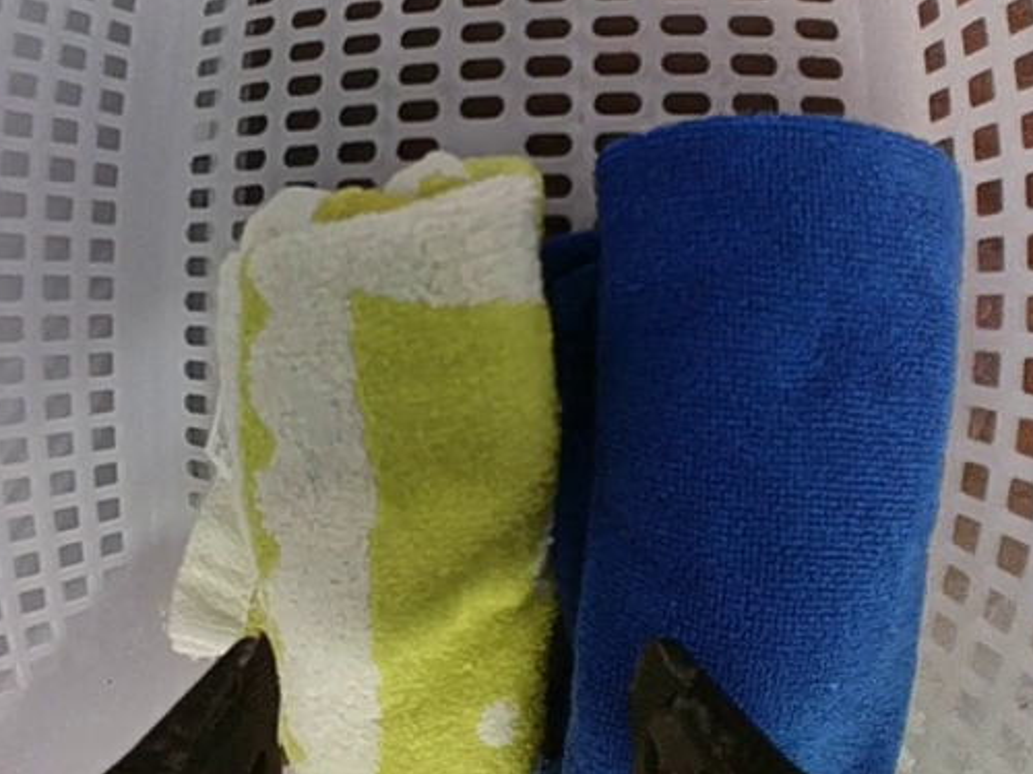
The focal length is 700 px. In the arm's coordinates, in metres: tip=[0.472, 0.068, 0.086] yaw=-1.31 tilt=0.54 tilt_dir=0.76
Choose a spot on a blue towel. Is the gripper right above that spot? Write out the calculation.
Blue towel: at (753, 450)
Spot straight below the gripper: (480, 638)
Error right in the image ≈ 0.041 m
Error up in the image ≈ 0.035 m
Image right, in the arm's axes = (cos(yaw), sin(yaw)) = (cos(-1.31), sin(-1.31)) = (0.258, -0.966)
Image up, in the arm's axes = (-sin(yaw), cos(yaw)) = (0.966, 0.258)
Move = error right × image right + error up × image up = 0.041 × (0.258, -0.966) + 0.035 × (0.966, 0.258) = (0.044, -0.031) m
Goal = tip + move = (0.472, 0.068) + (0.044, -0.031) = (0.516, 0.037) m
Length of the move = √(0.044² + (-0.031)²) = 0.054 m
Lined up (within 0.02 m)? 0.054 ≥ 0.02, so no
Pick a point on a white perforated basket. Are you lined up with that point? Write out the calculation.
White perforated basket: at (69, 29)
Spot straight below the gripper: (480, 638)
Error right in the image ≈ -0.119 m
Error up in the image ≈ 0.133 m
Image right, in the arm's axes = (cos(yaw), sin(yaw)) = (cos(-1.31), sin(-1.31)) = (0.258, -0.966)
Image up, in the arm's axes = (-sin(yaw), cos(yaw)) = (0.966, 0.258)
Move = error right × image right + error up × image up = -0.119 × (0.258, -0.966) + 0.133 × (0.966, 0.258) = (0.098, 0.149) m
Goal = tip + move = (0.472, 0.068) + (0.098, 0.149) = (0.570, 0.217) m
Length of the move = √(0.098² + 0.149²) = 0.178 m
Lined up (within 0.02 m)? 0.178 ≥ 0.02, so no
